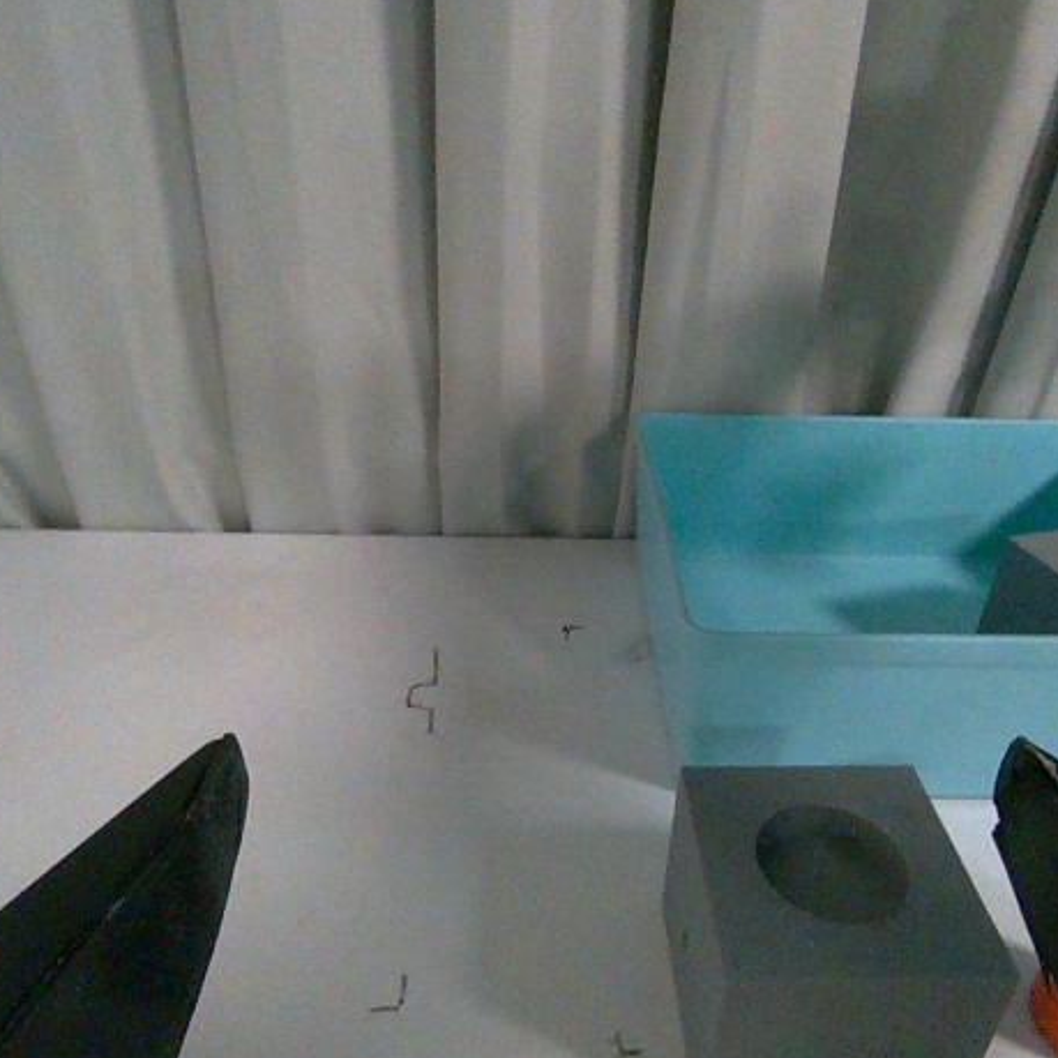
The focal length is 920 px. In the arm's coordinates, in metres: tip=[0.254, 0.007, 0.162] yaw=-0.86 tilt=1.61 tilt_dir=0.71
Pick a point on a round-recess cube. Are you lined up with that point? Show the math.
Round-recess cube: at (830, 923)
Where the gripper would land if lowered straight down: below the picture
Gap right in the picture ~ 0.095 m
Gap up in the picture ~ 0.118 m
Picture right, in the arm's axes = (cos(yaw), sin(yaw)) = (cos(-0.86), sin(-0.86)) = (0.652, -0.758)
Picture up, in the arm's axes = (-sin(yaw), cos(yaw)) = (0.758, 0.652)
Move = gap right * picture right + gap up * picture up = 0.095 * (0.652, -0.758) + 0.118 * (0.758, 0.652) = (0.151, 0.005) m
New position = tip + move = (0.254, 0.007) + (0.151, 0.005) = (0.405, 0.012) m
Length of the move = sqrt(0.151**2 + 0.005**2) = 0.151 m
Lined up (within 0.02 m)? 0.151 >= 0.02, so no
